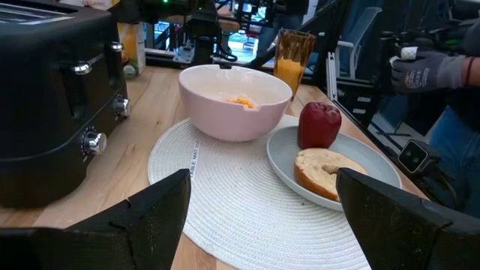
**In an unaltered print of this photo, which half, left or right, should you tell a friend to check for the black toaster?**
Left.

**To slide the black toaster away from the centre of the photo, which side of it should I push, left or right?**
Right.

**If each half of the frame held a separate inventory, which half's inventory, left or right, would be missing the apple?**
Left.

**Should the camera swing right or left to bring the apple toward the centre of the view?**
Right.

**If the camera moved only as far as the black toaster is away, would it still fall short of the apple?**
Yes.

